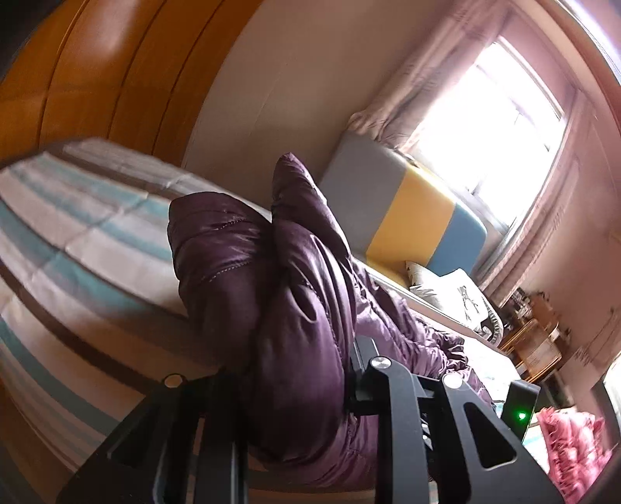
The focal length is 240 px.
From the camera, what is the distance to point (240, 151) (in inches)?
53.28

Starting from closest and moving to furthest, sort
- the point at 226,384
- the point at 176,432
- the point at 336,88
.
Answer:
the point at 176,432, the point at 226,384, the point at 336,88

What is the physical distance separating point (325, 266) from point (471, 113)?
1.819 m

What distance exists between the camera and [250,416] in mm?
66

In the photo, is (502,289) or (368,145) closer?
(368,145)

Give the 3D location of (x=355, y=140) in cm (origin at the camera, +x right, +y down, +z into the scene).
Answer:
(22.4, -58.5, 107.1)

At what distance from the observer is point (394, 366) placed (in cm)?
7.6

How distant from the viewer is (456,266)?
4.208 ft

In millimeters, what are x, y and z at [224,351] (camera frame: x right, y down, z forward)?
(-32, 35, 80)

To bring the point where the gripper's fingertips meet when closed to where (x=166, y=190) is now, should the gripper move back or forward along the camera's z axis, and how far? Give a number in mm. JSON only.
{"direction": "forward", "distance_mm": 269}

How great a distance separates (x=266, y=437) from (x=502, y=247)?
6.570 ft

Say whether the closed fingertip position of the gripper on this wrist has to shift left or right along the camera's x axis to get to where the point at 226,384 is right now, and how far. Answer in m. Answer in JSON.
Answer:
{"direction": "left", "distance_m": 0.029}

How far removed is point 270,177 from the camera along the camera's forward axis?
4.594 ft

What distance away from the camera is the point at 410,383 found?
0.066 meters

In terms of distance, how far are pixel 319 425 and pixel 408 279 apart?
1.236 metres

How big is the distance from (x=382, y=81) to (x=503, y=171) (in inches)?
44.89

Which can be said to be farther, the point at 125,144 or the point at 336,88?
the point at 336,88

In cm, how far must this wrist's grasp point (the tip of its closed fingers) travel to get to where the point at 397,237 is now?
116.7

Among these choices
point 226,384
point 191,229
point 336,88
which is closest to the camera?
point 226,384

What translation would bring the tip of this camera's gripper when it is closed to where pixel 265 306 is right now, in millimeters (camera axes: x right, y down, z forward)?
(-16, -17, -44)

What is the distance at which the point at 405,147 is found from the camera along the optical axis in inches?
47.23

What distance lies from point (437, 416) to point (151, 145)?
149.9 centimetres

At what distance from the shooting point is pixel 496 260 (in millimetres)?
1402

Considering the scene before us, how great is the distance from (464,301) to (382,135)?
96.5 cm

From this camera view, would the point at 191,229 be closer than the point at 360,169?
Yes

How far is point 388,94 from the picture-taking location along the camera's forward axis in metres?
1.011

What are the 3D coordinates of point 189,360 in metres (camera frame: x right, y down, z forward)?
(-0.112, 0.094, 0.185)
